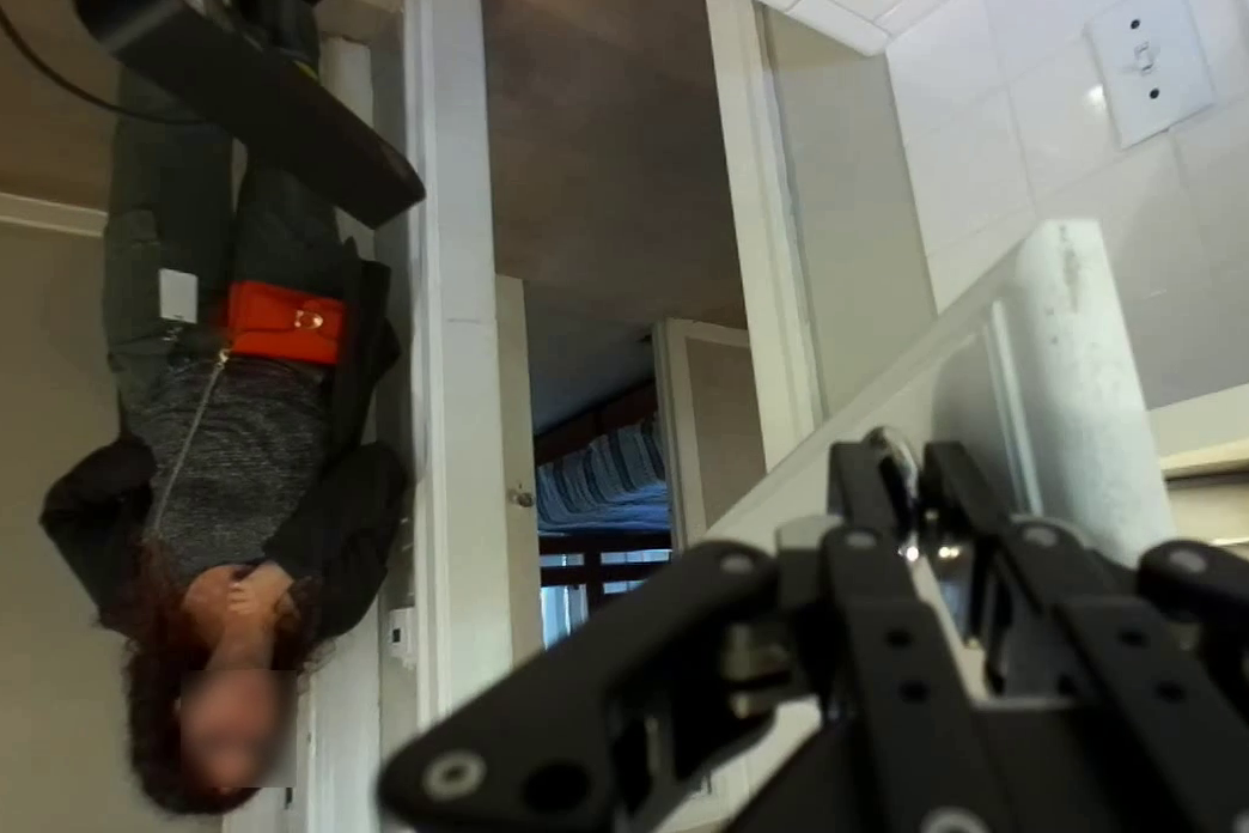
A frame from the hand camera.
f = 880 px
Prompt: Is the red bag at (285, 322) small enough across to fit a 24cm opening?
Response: yes

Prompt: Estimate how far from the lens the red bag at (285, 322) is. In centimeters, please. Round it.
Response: 152cm

